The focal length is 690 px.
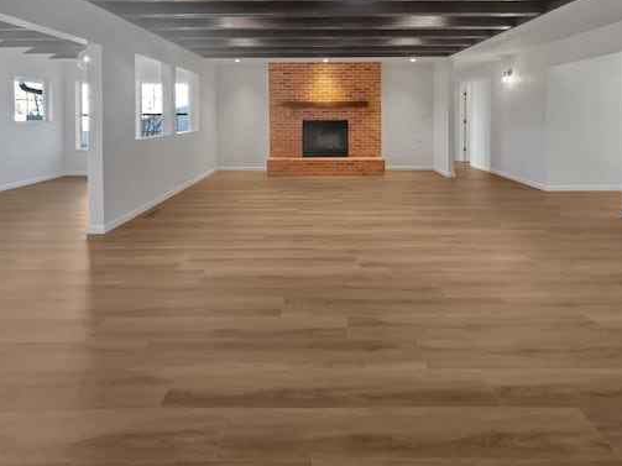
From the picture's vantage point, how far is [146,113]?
49.1 ft

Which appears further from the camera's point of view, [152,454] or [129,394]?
[129,394]

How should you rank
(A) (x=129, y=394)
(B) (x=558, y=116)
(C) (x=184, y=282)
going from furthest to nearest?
(B) (x=558, y=116) → (C) (x=184, y=282) → (A) (x=129, y=394)

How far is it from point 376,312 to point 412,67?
39.3ft

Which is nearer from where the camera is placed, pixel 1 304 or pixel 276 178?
pixel 1 304

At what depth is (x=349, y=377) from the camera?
3.11 meters

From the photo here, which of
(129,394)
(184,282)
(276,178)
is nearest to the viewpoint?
(129,394)

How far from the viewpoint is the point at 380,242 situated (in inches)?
257

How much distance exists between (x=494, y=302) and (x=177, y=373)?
7.07 feet

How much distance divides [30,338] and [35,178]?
31.3 feet

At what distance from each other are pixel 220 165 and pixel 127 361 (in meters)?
12.6

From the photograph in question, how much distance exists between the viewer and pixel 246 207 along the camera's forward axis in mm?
9238

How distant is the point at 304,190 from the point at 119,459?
9018mm

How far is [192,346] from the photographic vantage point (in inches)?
140

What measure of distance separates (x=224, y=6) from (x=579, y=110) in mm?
6199

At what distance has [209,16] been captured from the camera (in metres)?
7.33

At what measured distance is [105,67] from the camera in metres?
7.25

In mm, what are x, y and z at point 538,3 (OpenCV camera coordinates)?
(2276, -2301, 6875)

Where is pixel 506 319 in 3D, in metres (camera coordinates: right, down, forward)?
(1.12, 0.50, 4.01)

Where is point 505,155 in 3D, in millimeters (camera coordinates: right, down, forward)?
(3691, -1482, 13159)

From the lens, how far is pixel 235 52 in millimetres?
11504

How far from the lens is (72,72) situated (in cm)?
1356

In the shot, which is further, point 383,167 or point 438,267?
point 383,167
